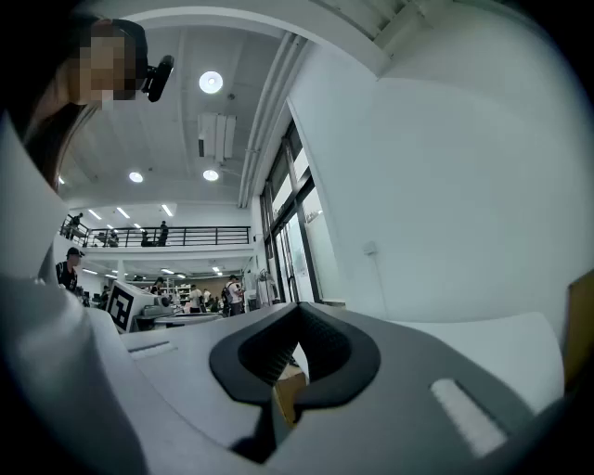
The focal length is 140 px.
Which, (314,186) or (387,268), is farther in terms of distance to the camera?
(314,186)

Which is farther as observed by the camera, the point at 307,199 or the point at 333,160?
the point at 307,199

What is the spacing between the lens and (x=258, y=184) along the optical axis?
4939 millimetres

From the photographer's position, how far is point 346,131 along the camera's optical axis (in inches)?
42.31

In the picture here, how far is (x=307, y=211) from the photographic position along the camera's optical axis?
2.48 m

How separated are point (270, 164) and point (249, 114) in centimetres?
173.2

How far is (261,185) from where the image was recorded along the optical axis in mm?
5031

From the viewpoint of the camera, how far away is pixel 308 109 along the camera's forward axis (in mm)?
1669

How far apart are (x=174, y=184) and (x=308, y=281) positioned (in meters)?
6.68

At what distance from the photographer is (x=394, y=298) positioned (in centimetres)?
74.1

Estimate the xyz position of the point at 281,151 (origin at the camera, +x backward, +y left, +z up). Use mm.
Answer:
(-3749, 453, 2462)

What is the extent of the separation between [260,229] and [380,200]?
4783 mm

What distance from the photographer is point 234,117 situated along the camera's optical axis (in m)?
3.14

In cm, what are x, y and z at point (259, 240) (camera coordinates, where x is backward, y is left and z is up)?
(-502.2, 138.6, -22.4)

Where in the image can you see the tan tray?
[285,391]

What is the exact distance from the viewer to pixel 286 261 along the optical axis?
316.0 cm

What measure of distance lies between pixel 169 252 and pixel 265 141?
5314 mm

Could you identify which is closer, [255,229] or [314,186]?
[314,186]
